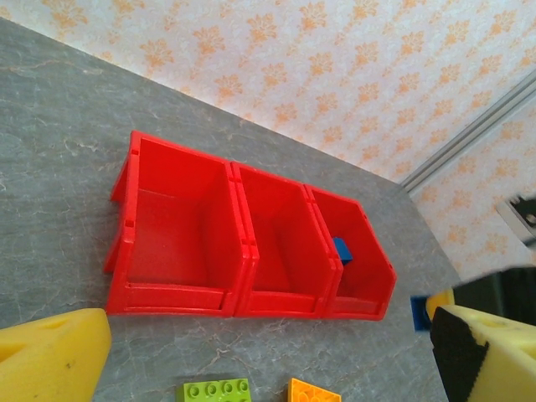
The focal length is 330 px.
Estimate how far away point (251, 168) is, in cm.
42.3
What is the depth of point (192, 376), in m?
0.301
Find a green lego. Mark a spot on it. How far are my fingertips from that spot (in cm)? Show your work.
Where the fingertips would meet: at (267, 323), depth ≈ 9.4 cm
Green lego: at (239, 387), depth ≈ 29.6 cm
Ahead = object depth − fingertip depth = 29.6 − 9.4 = 20.2 cm
Right of the fingertips ≈ -2.4 cm
Down from the fingertips ≈ 13.3 cm
Straight-line distance = √(ahead² + right² + down²) = √(20.2² + (-2.4)² + 13.3²) = 24.3 cm
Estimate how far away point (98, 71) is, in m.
0.509
